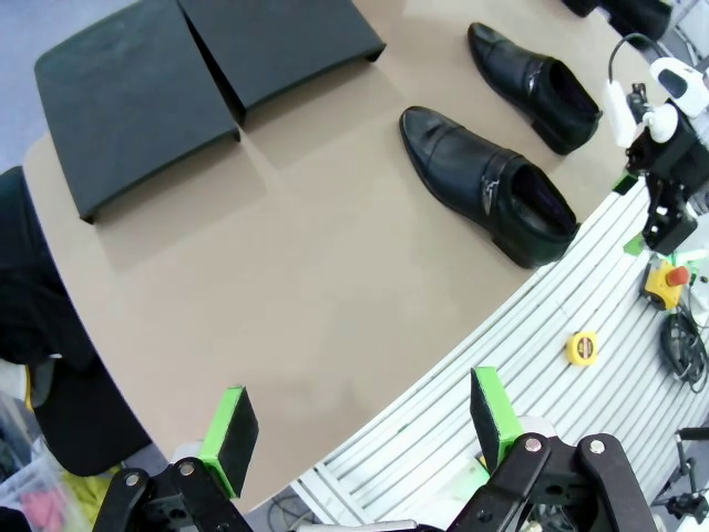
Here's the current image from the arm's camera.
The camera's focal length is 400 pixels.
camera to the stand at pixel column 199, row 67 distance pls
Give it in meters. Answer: 0.414 meters
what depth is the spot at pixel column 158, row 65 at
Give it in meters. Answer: 0.401 meters
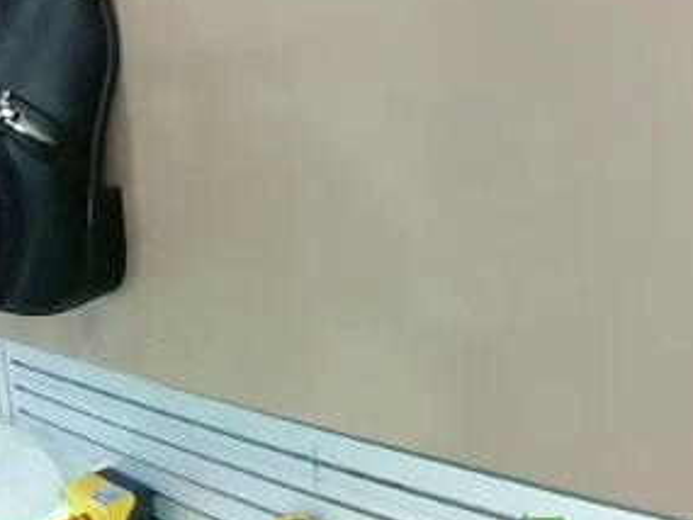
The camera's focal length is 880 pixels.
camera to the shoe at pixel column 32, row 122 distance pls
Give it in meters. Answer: 0.477 meters
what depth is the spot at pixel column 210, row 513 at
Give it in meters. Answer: 0.770 meters
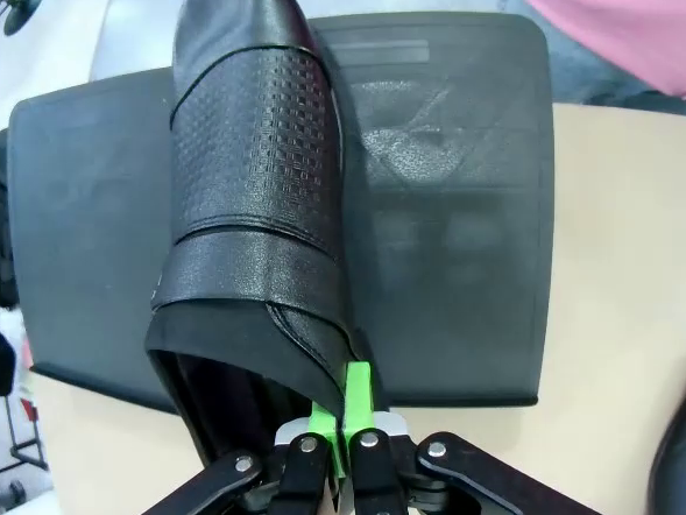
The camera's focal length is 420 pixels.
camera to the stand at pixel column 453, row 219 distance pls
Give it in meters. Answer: 0.244 meters
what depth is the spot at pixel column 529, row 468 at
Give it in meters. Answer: 0.308 meters
